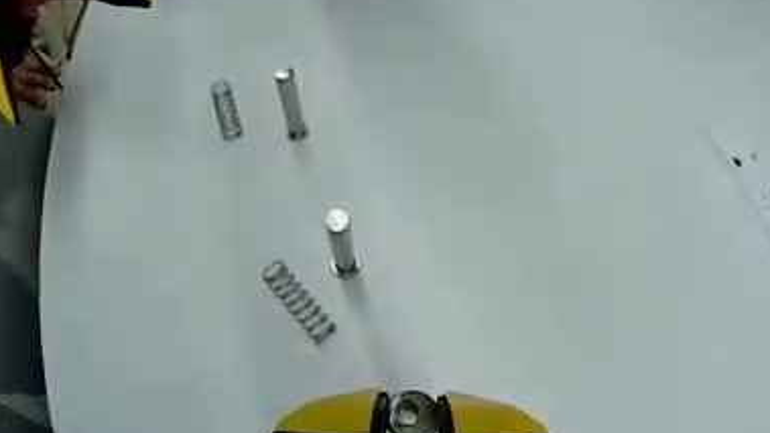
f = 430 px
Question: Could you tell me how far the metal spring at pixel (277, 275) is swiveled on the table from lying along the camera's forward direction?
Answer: 43°

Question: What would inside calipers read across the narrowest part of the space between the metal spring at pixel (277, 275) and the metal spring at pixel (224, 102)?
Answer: 0.105 metres

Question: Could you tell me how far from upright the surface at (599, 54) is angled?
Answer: 90°

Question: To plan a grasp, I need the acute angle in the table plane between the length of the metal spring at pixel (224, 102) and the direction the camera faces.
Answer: 25°

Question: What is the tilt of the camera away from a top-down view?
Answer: 28°

